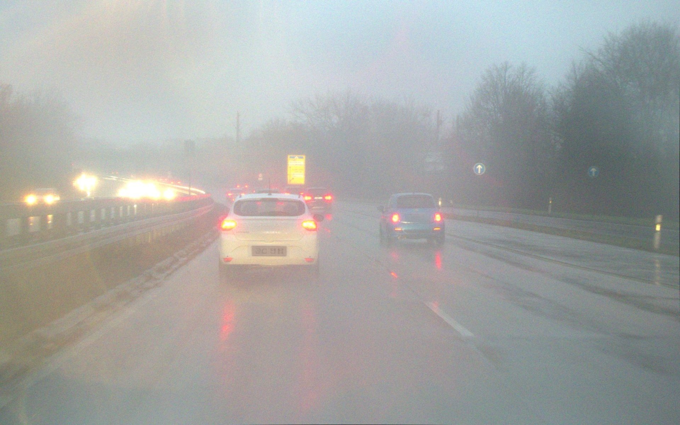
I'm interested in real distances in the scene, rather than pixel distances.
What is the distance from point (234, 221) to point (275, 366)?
95.0 inches

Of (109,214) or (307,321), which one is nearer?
(307,321)

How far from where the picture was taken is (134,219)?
90.1 ft

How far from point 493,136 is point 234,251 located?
148ft

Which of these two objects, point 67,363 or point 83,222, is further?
point 83,222

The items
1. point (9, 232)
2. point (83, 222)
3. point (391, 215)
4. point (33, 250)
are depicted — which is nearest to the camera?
point (9, 232)

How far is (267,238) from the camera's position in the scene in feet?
63.9

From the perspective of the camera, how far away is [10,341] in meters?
11.7

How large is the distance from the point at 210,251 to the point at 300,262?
1461 mm

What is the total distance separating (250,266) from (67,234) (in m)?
2.93

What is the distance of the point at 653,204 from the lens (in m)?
32.4

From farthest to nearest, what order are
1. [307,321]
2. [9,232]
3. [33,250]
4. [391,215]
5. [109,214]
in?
1. [391,215]
2. [109,214]
3. [307,321]
4. [33,250]
5. [9,232]

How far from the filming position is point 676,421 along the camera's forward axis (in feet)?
27.2

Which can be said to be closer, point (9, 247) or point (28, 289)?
point (9, 247)

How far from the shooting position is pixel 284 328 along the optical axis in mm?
19402

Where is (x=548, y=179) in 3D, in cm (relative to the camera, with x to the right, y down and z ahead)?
(1091, -148, 6282)

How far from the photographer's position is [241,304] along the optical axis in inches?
763

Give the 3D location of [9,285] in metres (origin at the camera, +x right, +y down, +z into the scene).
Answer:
(-4.23, 0.99, 15.60)

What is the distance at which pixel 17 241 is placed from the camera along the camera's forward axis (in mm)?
15482

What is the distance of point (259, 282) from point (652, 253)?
16139 millimetres

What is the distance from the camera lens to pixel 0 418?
27.3ft

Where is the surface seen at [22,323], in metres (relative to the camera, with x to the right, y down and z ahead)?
(-3.48, 1.26, 13.39)

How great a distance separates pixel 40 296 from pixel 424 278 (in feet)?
57.1
